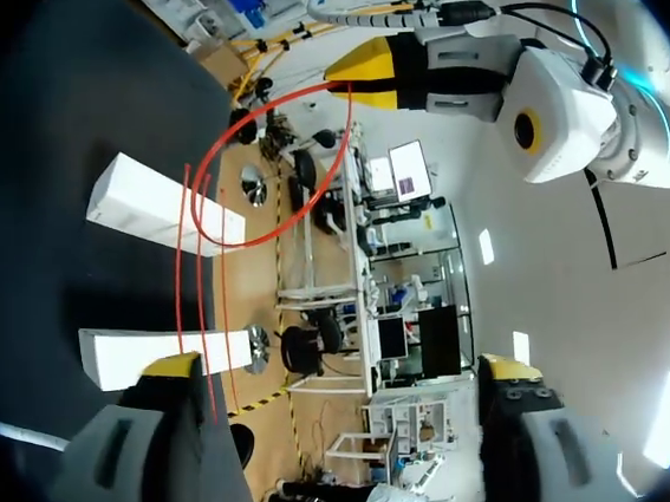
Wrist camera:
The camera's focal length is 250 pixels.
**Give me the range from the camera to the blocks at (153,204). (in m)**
0.26

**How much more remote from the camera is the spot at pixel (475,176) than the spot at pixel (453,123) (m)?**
1.01

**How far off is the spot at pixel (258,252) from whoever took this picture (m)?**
1.96

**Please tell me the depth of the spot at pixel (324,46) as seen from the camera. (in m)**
1.73

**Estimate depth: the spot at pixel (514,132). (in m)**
0.12

